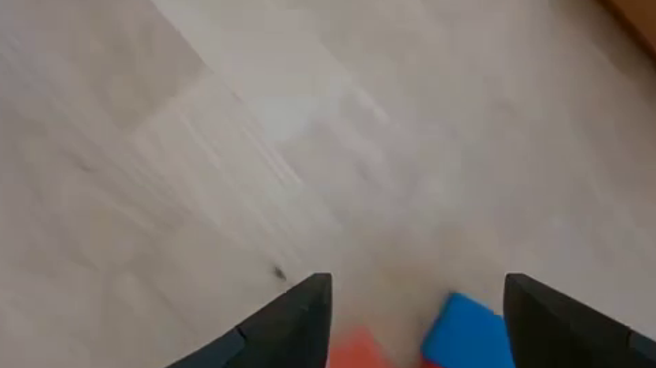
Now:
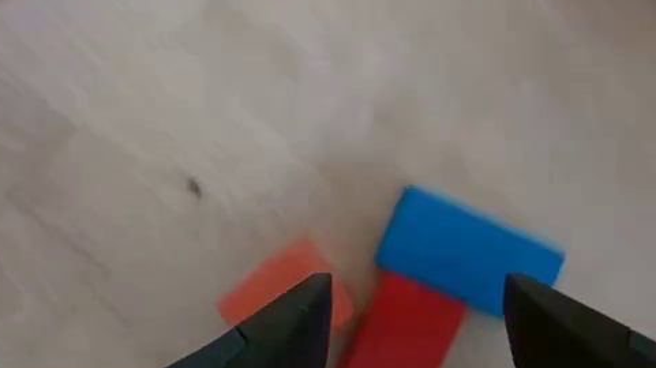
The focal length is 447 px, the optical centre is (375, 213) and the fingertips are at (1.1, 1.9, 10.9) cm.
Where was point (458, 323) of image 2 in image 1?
out of view
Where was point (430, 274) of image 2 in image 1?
out of view
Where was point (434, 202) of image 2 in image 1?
[474, 306]
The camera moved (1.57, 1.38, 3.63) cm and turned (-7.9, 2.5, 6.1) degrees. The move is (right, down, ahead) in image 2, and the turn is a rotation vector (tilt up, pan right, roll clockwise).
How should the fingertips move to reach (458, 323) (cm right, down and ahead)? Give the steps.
Match in image 1: out of view, so can't triangulate
Depth by eye ~ 14.9 cm
Right of the camera = (x - centre x) * depth / focal length = (458 - 375) * 14.9 / 447 = 2.8 cm
Down from the camera = (y - centre y) * depth / focal length = (323 - 213) * 14.9 / 447 = 3.7 cm
From the fingertips = (right, down, depth) - fingertips = (2.8, 3.7, 14.9) - (1.1, 1.9, 10.9) = (1.7, 1.8, 4.0) cm
Between the fingers? no
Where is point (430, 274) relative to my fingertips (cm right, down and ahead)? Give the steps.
Match in image 1: out of view, so can't triangulate
Depth by eye ~ 14.8 cm
Right of the camera = (x - centre x) * depth / focal length = (430 - 375) * 14.8 / 447 = 1.8 cm
Down from the camera = (y - centre y) * depth / focal length = (274 - 213) * 14.8 / 447 = 2.0 cm
From the fingertips = (right, down, depth) - fingertips = (1.8, 2.0, 14.8) - (1.1, 1.9, 10.9) = (0.7, 0.1, 3.9) cm
Between the fingers? no
